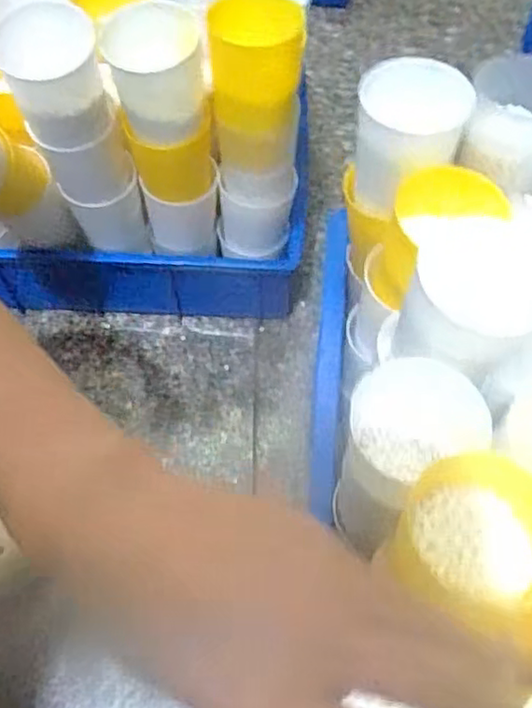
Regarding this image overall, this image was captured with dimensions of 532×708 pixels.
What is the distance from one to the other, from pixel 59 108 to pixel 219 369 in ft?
0.980

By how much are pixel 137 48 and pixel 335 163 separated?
37.8 centimetres

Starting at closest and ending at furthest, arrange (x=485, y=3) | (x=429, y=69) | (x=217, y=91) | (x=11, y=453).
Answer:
(x=11, y=453) < (x=429, y=69) < (x=217, y=91) < (x=485, y=3)

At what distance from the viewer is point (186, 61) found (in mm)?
396

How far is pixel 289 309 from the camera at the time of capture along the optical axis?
0.640 metres

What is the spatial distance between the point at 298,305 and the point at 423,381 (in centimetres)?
35.2

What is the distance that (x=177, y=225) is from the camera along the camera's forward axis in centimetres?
56.5

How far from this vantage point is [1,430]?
0.691 feet

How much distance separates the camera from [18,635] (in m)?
0.494

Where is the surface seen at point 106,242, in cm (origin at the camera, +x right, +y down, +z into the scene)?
(-14.5, -10.2, 57.6)

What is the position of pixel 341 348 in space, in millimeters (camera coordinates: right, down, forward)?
(55, -4, 468)

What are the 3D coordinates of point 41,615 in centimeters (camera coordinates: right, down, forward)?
(-18.2, 21.2, 49.9)

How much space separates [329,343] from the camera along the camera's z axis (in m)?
0.473

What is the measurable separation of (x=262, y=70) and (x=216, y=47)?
0.033 m

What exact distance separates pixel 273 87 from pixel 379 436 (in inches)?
9.58

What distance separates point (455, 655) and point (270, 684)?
2.22 inches

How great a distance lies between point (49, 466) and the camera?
0.676ft

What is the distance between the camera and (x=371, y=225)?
410mm

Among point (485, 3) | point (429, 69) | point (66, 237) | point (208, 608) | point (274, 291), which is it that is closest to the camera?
point (208, 608)

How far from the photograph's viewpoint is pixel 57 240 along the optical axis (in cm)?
55.7

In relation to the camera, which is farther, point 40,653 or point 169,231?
point 169,231

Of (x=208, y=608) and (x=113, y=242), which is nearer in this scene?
(x=208, y=608)

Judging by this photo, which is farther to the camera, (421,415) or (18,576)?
(18,576)
